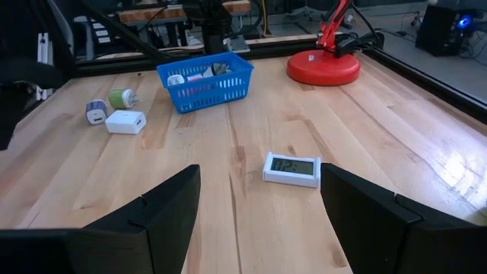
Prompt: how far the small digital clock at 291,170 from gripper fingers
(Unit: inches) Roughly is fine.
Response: 7

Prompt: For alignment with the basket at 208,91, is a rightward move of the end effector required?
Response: nope

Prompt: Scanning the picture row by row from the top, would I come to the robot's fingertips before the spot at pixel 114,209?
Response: yep

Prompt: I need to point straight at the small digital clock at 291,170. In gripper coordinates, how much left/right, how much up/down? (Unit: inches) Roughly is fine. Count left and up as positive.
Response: [-2, -3]

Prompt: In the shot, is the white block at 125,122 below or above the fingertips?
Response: above

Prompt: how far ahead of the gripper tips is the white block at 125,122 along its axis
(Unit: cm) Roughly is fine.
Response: 26

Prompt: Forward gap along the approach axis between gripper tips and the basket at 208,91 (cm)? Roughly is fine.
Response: 31

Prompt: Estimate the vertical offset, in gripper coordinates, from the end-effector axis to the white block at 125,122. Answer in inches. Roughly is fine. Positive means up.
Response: -2

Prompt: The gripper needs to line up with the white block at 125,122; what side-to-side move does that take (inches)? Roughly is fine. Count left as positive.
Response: 7

